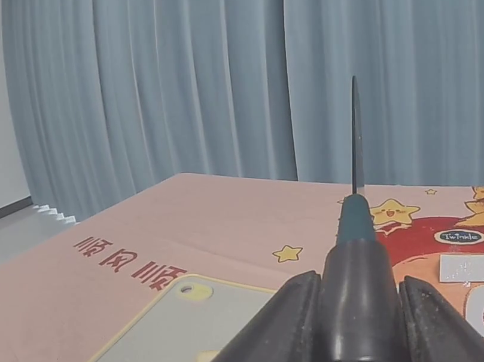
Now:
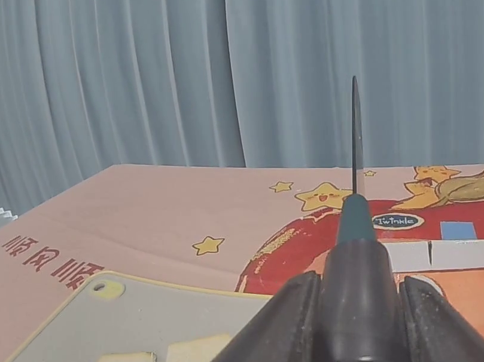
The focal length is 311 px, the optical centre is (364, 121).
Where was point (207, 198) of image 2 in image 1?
[279, 210]
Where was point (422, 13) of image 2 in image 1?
[473, 37]
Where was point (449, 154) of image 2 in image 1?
out of view
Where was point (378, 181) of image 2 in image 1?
[439, 199]
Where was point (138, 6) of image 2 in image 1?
[197, 22]
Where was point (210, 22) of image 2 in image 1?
[269, 41]
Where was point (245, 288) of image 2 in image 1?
hidden
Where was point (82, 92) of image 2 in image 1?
[139, 101]
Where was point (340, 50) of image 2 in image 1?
[393, 71]
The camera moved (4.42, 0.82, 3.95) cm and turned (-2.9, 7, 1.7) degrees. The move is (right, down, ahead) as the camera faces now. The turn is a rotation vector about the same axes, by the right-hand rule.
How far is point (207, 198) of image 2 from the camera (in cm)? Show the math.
In image 1: (279, 210)
Lens distortion: too large to triangulate
Estimated depth ≈ 43.4 cm
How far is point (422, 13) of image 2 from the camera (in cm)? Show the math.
In image 1: (473, 37)
Lens distortion: too large to triangulate
Estimated depth ≈ 90.1 cm
